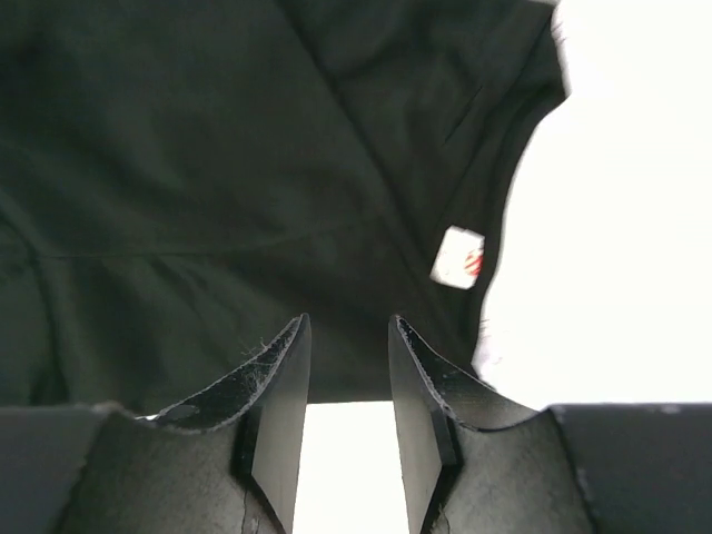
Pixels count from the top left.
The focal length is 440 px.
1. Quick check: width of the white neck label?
My estimate is 2.8 cm.
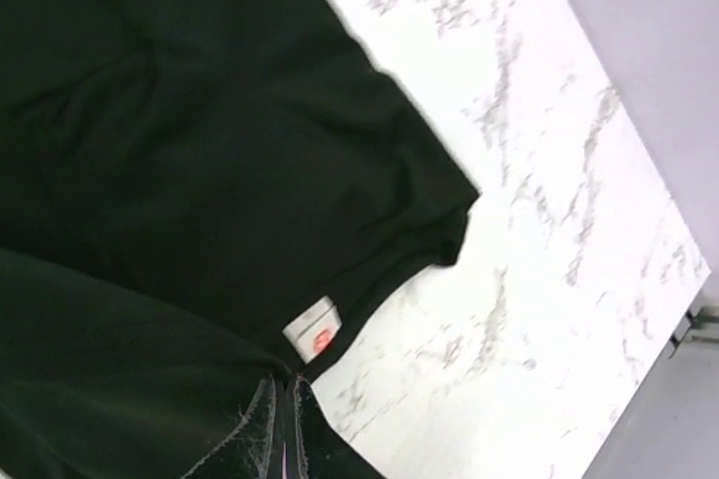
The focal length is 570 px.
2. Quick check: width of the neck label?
My estimate is 2.3 cm.
